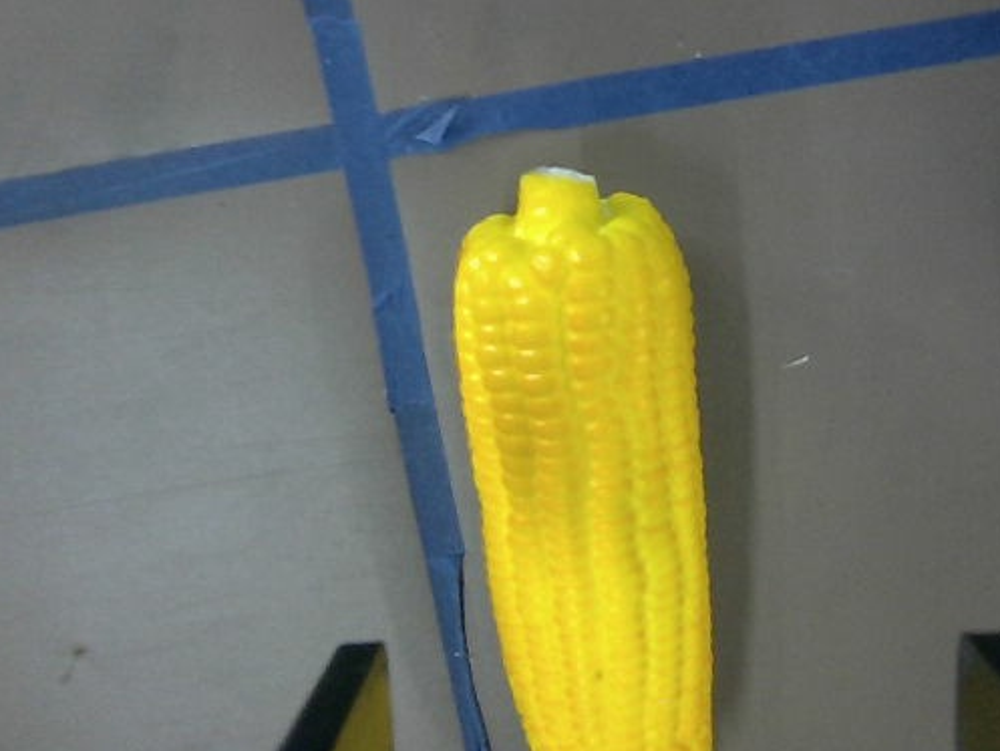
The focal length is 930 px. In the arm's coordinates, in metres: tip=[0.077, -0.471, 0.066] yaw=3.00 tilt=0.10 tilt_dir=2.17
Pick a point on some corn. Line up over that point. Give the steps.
Corn: at (574, 298)
Going straight down, the gripper lands at: (650, 594)
Offset right in the picture ≈ -0.014 m
Offset up in the picture ≈ 0.060 m
Picture right, in the arm's axes = (cos(yaw), sin(yaw)) = (cos(3.00), sin(3.00)) = (-0.990, 0.141)
Picture up, in the arm's axes = (-sin(yaw), cos(yaw)) = (-0.141, -0.990)
Move = offset right × picture right + offset up × picture up = -0.014 × (-0.990, 0.141) + 0.060 × (-0.141, -0.990) = (0.005, -0.061) m
Goal = tip + move = (0.077, -0.471) + (0.005, -0.061) = (0.082, -0.532) m
Distance to move = √(0.005² + (-0.061)²) = 0.061 m
Lined up to begin with (within 0.02 m)? 0.061 ≥ 0.02, so no
